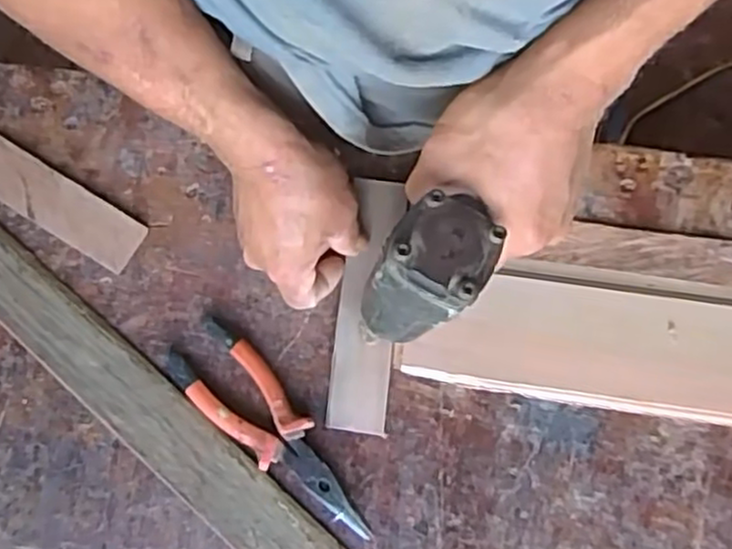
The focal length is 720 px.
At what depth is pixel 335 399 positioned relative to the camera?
1.725 ft

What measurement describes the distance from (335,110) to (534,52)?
0.386ft

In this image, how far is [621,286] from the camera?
1.908 ft

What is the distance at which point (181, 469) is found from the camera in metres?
0.494

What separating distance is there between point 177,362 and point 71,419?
0.292 feet

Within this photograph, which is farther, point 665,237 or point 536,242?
point 665,237

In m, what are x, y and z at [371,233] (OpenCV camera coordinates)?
(0.002, -0.030, 0.557)

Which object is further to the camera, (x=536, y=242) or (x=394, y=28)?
(x=536, y=242)

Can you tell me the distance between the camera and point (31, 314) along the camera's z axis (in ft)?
1.636

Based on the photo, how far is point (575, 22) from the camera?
36.8 cm

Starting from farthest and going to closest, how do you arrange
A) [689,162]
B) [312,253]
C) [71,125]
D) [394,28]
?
[689,162], [71,125], [312,253], [394,28]

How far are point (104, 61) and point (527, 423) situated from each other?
38.2 centimetres

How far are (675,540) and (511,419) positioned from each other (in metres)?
0.140

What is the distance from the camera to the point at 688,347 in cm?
56.7

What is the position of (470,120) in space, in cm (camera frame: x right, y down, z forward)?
(5.2, -7.8, 39.0)

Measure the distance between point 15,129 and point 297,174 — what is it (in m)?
0.253

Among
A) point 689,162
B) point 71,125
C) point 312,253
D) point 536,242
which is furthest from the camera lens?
point 689,162

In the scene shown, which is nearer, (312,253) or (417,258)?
(417,258)

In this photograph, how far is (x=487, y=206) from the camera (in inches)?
15.45

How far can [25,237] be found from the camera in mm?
525

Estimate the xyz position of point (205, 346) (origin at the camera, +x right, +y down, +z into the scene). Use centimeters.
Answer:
(-12.0, 5.3, 52.7)

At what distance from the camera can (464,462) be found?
538 millimetres

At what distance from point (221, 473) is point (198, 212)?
0.198 meters
